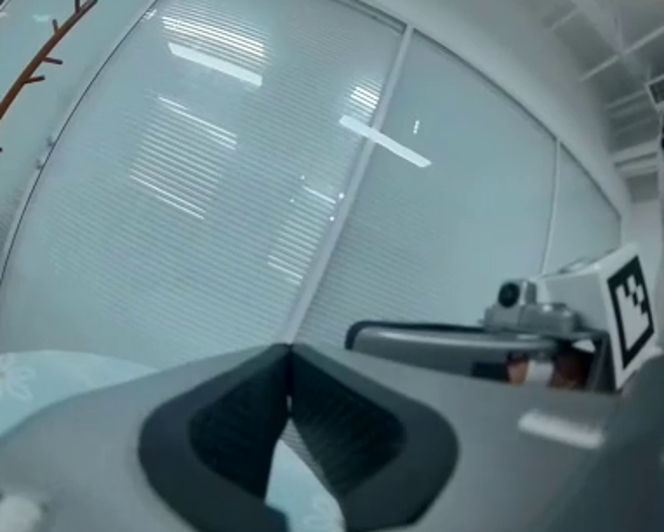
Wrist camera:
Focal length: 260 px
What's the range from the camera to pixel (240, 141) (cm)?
It's roughly 79.5 centimetres from the lens.
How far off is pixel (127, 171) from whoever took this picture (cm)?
It's 68.1 centimetres away.
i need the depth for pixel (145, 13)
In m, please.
I'd estimate 0.597 metres.
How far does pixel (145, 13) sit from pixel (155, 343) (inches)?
Estimated: 53.5 inches.
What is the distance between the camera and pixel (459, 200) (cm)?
It's 106.1 centimetres away.
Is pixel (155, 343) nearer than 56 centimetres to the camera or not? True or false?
False.
